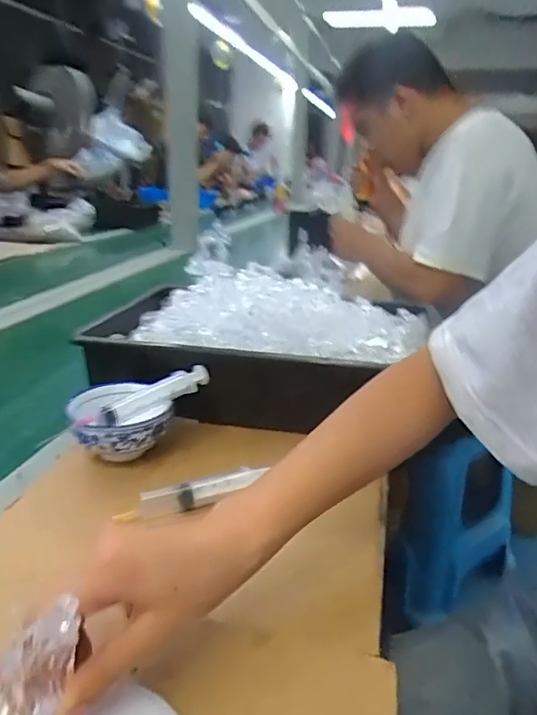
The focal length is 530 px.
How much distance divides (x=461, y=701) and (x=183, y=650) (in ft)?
0.698

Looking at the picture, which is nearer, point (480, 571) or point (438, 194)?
point (438, 194)

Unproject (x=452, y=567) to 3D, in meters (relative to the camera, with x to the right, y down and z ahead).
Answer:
(0.406, 0.463, 1.162)

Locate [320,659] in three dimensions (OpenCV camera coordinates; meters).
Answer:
(0.030, 0.177, 0.313)

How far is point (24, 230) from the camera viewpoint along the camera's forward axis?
1864mm

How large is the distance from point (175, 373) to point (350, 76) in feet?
2.797

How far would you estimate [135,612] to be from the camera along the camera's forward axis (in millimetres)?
273

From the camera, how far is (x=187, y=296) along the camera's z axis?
636 mm

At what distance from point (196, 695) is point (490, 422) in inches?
9.37

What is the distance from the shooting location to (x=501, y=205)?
2.869 ft

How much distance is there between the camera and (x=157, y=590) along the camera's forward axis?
27.2cm

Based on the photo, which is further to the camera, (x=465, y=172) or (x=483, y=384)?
(x=465, y=172)

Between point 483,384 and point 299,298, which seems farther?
point 299,298

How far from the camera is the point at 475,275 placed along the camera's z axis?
0.910 m

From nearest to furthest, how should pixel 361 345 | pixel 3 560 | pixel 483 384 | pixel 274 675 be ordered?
1. pixel 274 675
2. pixel 483 384
3. pixel 3 560
4. pixel 361 345

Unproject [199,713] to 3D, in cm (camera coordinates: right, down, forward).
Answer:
(-3.6, 18.6, 28.1)

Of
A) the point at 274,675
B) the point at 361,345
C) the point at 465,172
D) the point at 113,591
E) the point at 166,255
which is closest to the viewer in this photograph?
the point at 113,591

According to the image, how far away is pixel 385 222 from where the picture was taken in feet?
4.194

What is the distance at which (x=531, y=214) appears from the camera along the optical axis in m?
0.902

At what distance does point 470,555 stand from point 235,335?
0.919 metres

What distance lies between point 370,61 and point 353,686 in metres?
1.133

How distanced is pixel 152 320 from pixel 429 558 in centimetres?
84.1

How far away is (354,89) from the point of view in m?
1.100
